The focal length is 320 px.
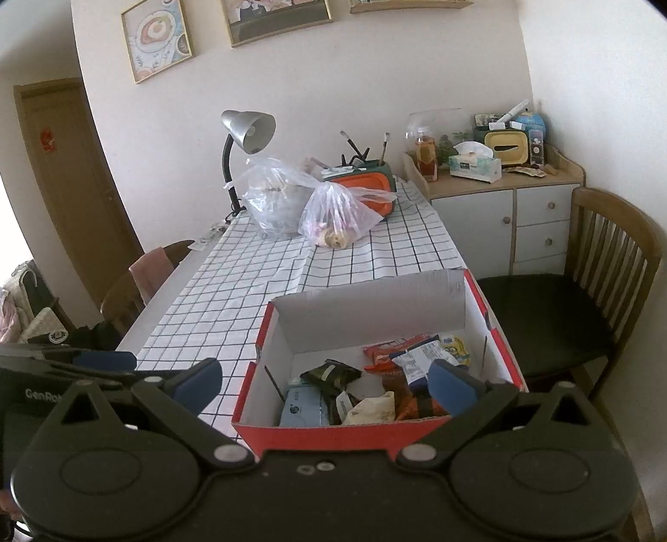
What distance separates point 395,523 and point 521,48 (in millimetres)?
1439

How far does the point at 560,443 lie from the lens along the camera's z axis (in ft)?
0.16

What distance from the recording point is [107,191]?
222.2cm

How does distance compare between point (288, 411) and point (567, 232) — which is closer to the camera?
point (288, 411)

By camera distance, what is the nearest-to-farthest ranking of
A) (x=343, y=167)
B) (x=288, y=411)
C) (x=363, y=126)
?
(x=288, y=411)
(x=343, y=167)
(x=363, y=126)

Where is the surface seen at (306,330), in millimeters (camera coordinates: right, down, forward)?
(-39, 87, 461)

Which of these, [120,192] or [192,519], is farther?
[120,192]

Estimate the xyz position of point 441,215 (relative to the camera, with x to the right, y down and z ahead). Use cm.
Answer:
(31.8, -16.7, 90.1)

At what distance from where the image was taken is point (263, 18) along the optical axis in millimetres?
861

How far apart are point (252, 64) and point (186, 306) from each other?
899 mm

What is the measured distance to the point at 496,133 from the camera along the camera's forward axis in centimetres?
91.5

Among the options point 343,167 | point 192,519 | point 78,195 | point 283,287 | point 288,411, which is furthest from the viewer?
point 78,195

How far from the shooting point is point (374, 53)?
95.1cm

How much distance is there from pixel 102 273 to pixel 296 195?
2.12m

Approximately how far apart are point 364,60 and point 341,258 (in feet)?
2.56

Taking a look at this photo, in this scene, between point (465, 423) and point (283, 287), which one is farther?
point (283, 287)

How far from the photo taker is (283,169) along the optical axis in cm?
70.6

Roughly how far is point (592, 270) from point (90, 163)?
3.29 meters

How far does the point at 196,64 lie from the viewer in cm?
95.9

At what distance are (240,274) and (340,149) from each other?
0.65m

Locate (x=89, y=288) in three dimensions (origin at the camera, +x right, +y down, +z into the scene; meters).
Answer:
(-1.824, 0.103, 1.880)

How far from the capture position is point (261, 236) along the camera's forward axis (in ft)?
3.10

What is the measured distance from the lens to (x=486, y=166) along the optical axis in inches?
34.25
